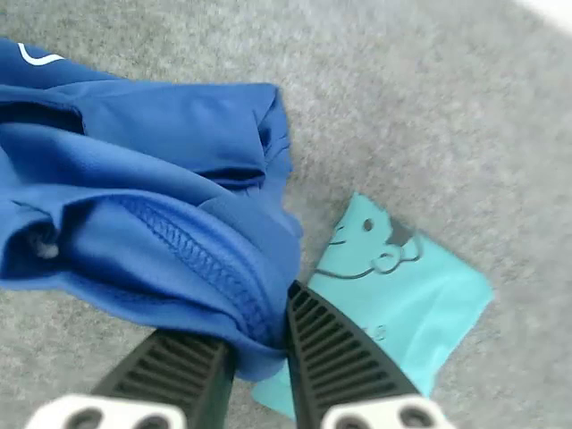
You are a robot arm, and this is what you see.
- Camera distance of point (257, 70)? Tell me briefly.
- Relative to the camera, point (257, 70) sits at a depth of 315 millimetres.
- Camera distance of point (492, 312)? Tell me briefly.
- Relative to the camera, point (492, 312) sits at a depth of 373 millimetres.
- Camera distance of the teal shirt at (401, 287)? Tell me briefly.
- Relative to the camera, the teal shirt at (401, 287) sits at a depth of 318 millimetres.
- Camera distance of point (327, 214)? Tell me briefly.
- Relative to the camera, point (327, 214) sits at a depth of 327 millimetres.
